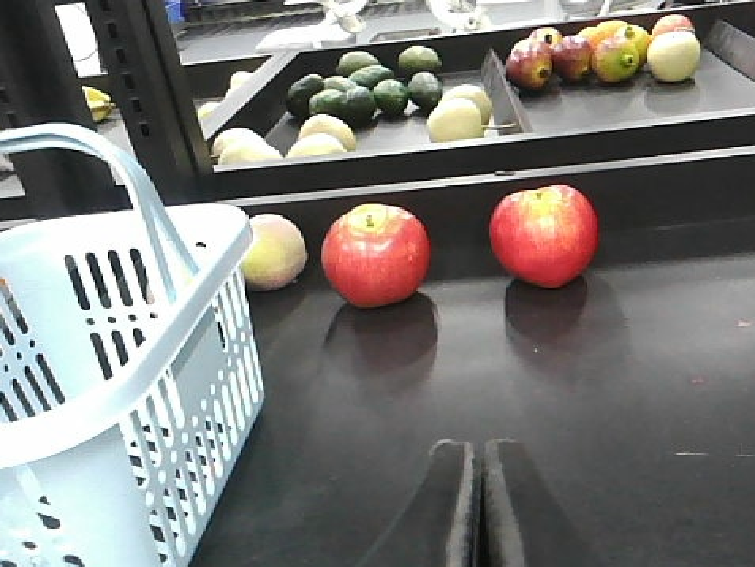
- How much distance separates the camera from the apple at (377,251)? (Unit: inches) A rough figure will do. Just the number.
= 27
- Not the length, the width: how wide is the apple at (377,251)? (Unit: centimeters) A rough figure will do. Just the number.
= 10
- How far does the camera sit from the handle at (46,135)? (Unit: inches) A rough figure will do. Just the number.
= 15
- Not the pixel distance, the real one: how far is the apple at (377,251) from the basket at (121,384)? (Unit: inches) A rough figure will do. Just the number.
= 14
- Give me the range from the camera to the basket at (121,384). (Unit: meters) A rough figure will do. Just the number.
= 0.36
